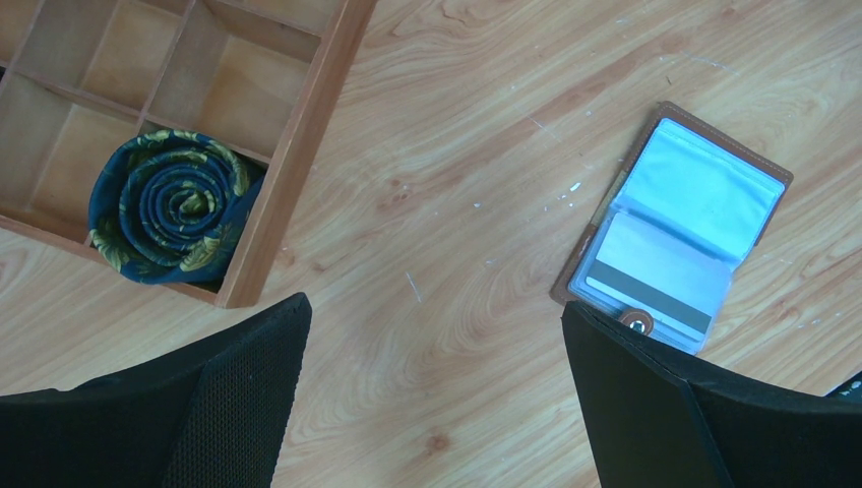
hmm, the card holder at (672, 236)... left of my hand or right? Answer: Right, as far as I can tell.
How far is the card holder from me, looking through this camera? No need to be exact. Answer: Looks like 11 inches.
